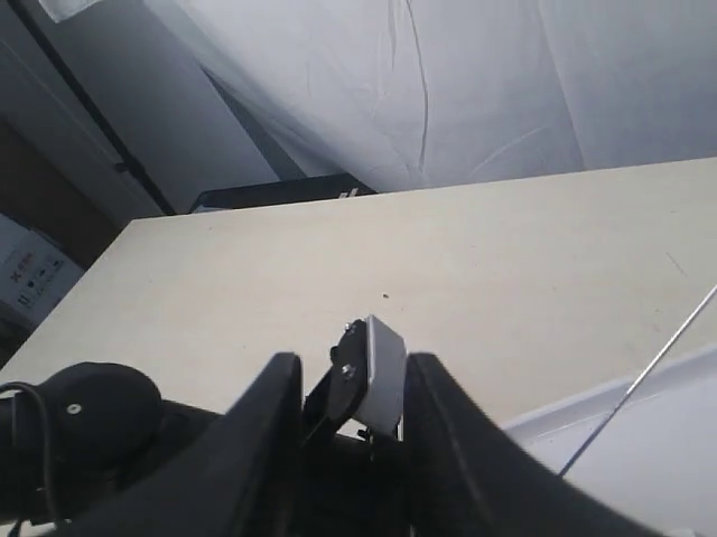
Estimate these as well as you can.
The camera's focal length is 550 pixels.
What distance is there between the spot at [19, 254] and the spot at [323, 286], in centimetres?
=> 131 cm.
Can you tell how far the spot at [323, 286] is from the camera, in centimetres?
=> 68 cm.
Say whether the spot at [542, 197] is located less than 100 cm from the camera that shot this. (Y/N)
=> Y.
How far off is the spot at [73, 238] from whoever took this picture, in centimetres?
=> 188 cm.
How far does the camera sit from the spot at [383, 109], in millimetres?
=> 848 mm.
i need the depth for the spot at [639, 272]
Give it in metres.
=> 0.49 m.
